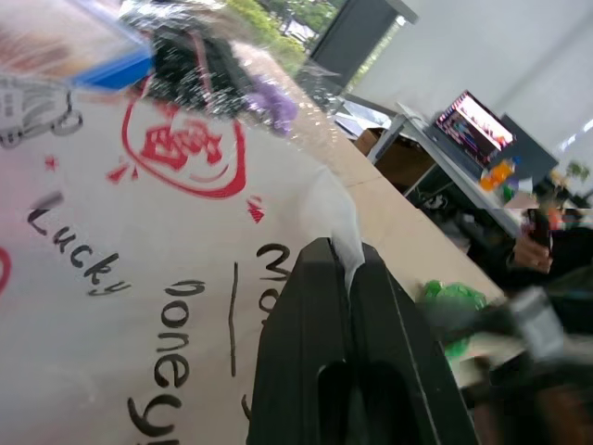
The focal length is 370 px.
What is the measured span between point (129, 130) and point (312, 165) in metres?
0.075

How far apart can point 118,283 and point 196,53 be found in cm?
34.2

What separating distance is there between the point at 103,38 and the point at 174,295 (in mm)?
263

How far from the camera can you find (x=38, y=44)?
0.232 m

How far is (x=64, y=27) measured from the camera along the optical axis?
26.1cm

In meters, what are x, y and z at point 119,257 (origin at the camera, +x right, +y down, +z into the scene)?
(-0.056, 0.011, 0.113)

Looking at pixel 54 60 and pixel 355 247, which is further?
pixel 54 60

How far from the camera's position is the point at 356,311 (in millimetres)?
69

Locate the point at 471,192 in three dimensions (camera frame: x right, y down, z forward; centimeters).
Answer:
(57.4, -9.9, 121.6)

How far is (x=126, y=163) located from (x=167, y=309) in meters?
0.060

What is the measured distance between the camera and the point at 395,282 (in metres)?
0.075

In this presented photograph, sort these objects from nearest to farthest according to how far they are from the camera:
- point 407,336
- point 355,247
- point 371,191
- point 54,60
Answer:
point 407,336 < point 355,247 < point 54,60 < point 371,191

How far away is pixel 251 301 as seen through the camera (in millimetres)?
104

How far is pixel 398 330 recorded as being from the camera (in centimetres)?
6.4

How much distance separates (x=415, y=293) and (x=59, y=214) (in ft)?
1.256

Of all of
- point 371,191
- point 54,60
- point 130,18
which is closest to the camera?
point 54,60

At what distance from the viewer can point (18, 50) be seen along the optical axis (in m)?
0.217

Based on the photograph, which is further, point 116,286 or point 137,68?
point 137,68

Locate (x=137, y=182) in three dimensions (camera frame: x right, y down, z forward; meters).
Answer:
(-0.057, -0.014, 0.128)

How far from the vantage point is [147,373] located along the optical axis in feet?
0.296

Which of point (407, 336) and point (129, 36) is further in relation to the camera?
point (129, 36)

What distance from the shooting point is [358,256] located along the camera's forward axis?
83 millimetres

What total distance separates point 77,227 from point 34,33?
20.1 cm
